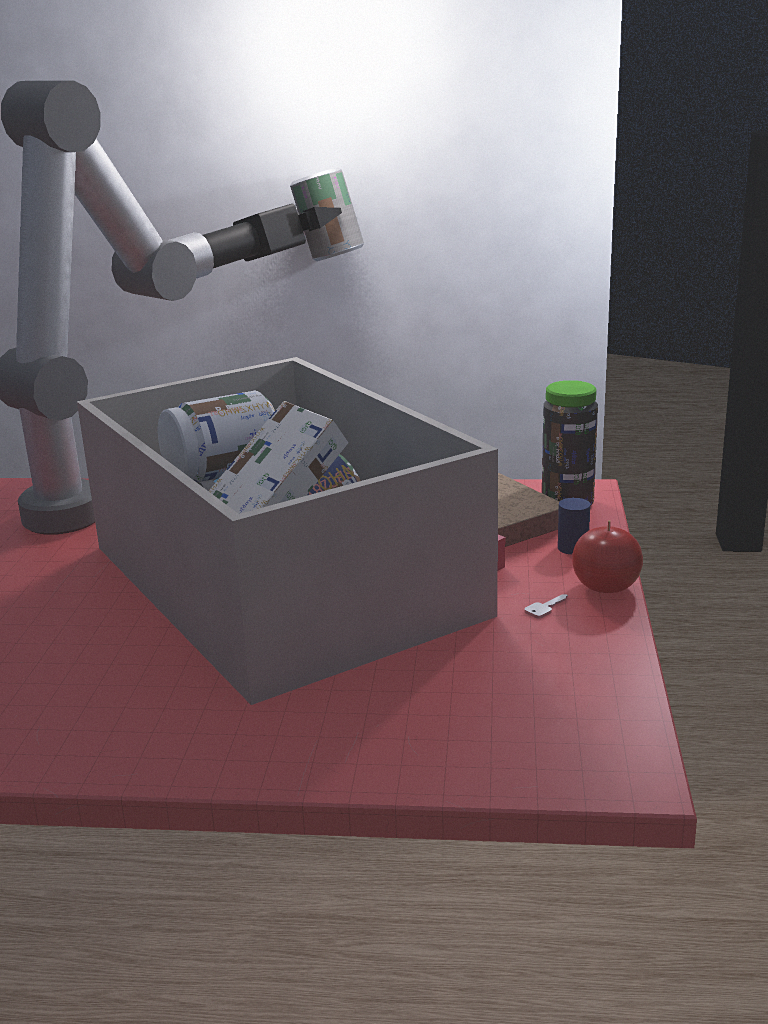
From the look of it, the key at pixel (544, 608) is 1082 millimeters from the camera.
Ranking the can at pixel (338, 228) and the surface at (639, 88) by depth, the farther comes out as the surface at (639, 88).
Of the surface at (734, 558) and the jar at pixel (211, 432), the lower depth value goes to the jar at pixel (211, 432).
